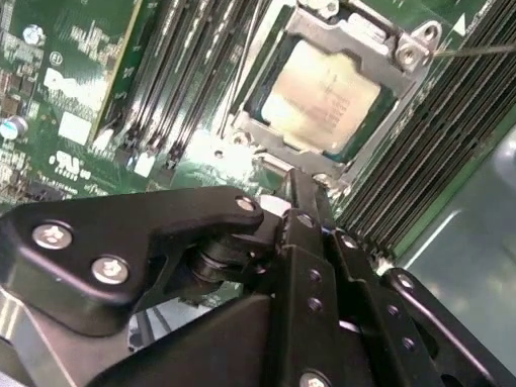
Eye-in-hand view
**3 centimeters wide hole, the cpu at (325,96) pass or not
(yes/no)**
no

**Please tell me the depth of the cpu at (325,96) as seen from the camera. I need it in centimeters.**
17.9 centimeters

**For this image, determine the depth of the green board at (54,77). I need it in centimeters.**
18.0 centimeters

